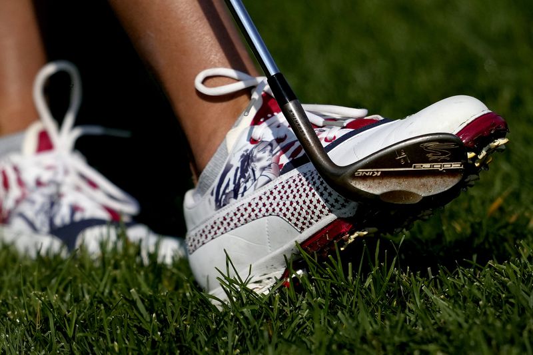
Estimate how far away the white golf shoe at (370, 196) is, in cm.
242.3
